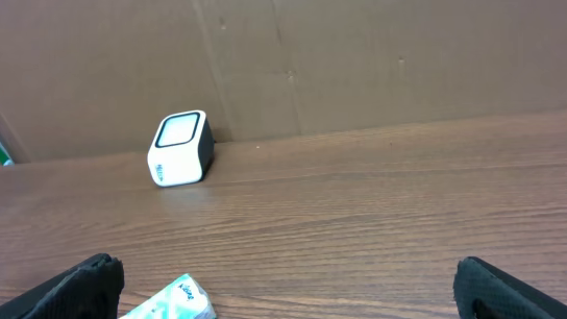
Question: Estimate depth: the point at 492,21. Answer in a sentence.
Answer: The image puts the point at 492,21 at a depth of 49.1 centimetres.

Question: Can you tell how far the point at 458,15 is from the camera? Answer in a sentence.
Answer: The camera sees the point at 458,15 at a depth of 49.9 centimetres.

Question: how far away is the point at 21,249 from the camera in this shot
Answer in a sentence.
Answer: The distance between the camera and the point at 21,249 comes out to 50.6 centimetres.

